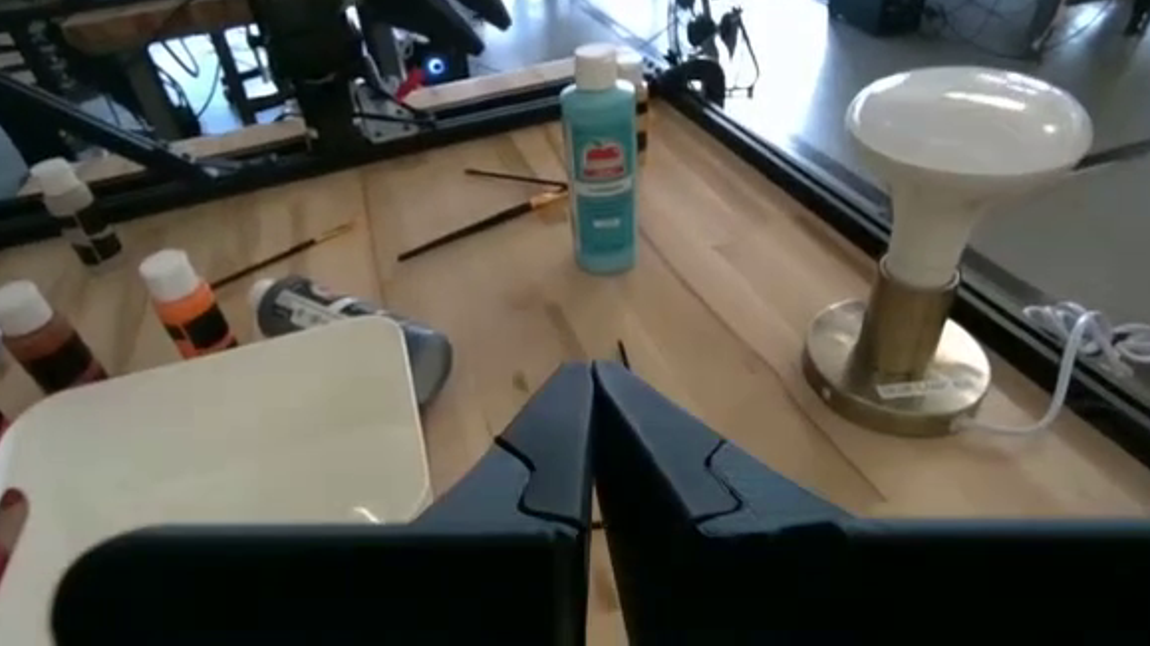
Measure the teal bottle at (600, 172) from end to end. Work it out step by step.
Actual size ≈ 16.1 cm
Endpoints: (595, 44), (604, 272)
Apparent size = sqrt((604 - 595)^2 + (272 - 44)^2) = 228 px
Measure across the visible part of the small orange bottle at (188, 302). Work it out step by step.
Actual size ≈ 3.3 cm
Endpoints: (159, 317), (210, 292)
Apparent size = sqrt((210 - 159)^2 + (317 - 292)^2) = 57 px
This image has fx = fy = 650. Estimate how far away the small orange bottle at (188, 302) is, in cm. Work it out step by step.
Distance = focal length * actual size / apparent size = 650 * 3.3 / 57 = 37.6 cm
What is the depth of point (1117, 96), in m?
2.369
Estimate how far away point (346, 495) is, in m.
0.353
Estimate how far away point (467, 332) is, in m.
0.455
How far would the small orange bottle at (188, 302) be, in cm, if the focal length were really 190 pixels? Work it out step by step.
Distance = focal length * actual size / apparent size = 190 * 3.3 / 57 = 11.0 cm
